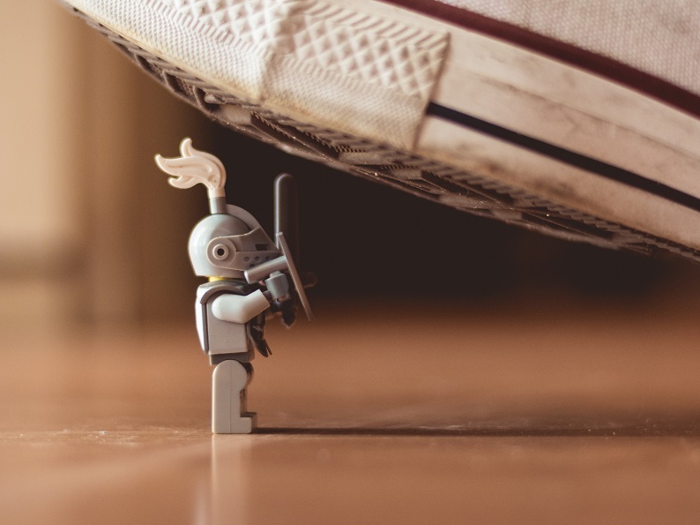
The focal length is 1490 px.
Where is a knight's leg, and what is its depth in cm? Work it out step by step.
Pixel: (230, 398)
Opposite edges: (228, 360), (233, 432)
Apparent span = sqrt((233 - 228)^2 + (432 - 360)^2) = 72 px
True span: about 1.3 cm
Distance from the camera = focal length * true span / apparent span = 1490 * 1.3 / 72 = 26.9 cm
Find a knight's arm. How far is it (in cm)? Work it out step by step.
Pixel: (240, 306)
Opposite edges: (212, 311), (270, 303)
Apparent span = sqrt((270 - 212)^2 + (311 - 303)^2) = 59 px
True span: about 1.0 cm
Distance from the camera = focal length * true span / apparent span = 1490 * 1.0 / 59 = 25.3 cm
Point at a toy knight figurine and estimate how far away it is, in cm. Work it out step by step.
Pixel: (235, 281)
Opposite edges: (213, 155), (249, 431)
Apparent span = sqrt((249 - 213)^2 + (431 - 155)^2) = 278 px
True span: about 5.0 cm
Distance from the camera = focal length * true span / apparent span = 1490 * 5.0 / 278 = 26.8 cm
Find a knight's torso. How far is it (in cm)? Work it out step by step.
Pixel: (217, 326)
Opposite edges: (216, 281), (223, 353)
Apparent span = sqrt((223 - 216)^2 + (353 - 281)^2) = 72 px
True span: about 1.3 cm
Distance from the camera = focal length * true span / apparent span = 1490 * 1.3 / 72 = 26.9 cm
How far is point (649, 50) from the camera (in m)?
0.248
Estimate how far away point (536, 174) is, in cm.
24.7
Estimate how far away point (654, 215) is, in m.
0.252
